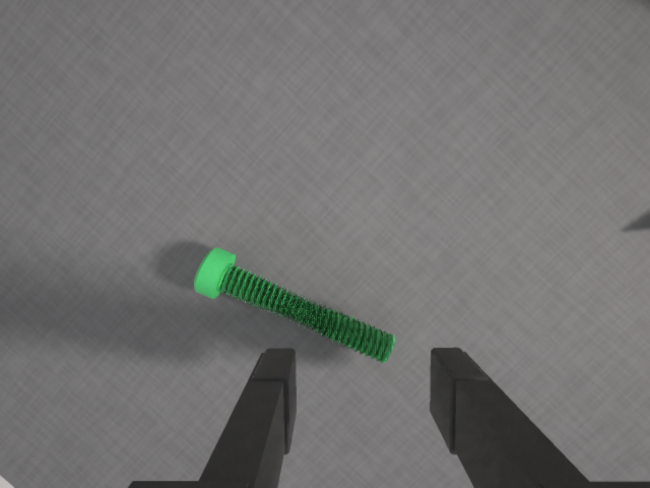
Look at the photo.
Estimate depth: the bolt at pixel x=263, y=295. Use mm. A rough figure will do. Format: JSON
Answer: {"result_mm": 135}
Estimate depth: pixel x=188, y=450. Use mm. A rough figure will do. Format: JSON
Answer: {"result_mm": 158}
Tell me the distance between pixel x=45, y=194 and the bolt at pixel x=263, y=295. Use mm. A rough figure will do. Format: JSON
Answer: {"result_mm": 101}
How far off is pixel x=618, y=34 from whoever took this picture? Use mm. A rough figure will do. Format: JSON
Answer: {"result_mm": 135}
